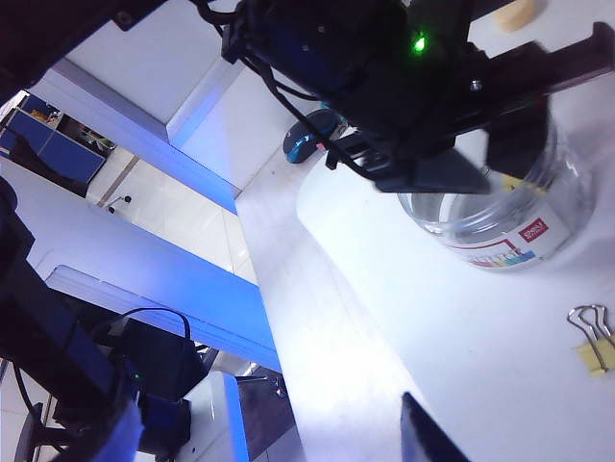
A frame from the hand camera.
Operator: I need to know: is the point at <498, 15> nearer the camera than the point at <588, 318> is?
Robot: No
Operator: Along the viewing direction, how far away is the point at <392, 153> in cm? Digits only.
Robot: 23
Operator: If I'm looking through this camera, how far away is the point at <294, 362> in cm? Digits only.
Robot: 47
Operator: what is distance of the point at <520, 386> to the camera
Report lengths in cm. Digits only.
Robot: 25
